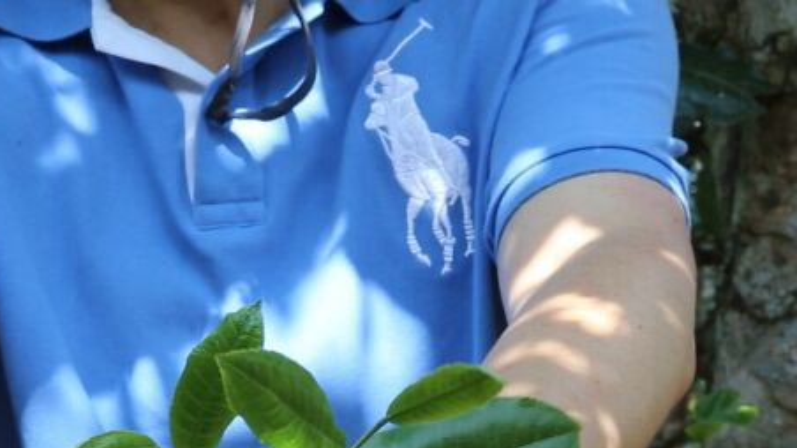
Q: So how far away from us is the embroidered horse at 420,157 in this picture?
A: 1.49 m
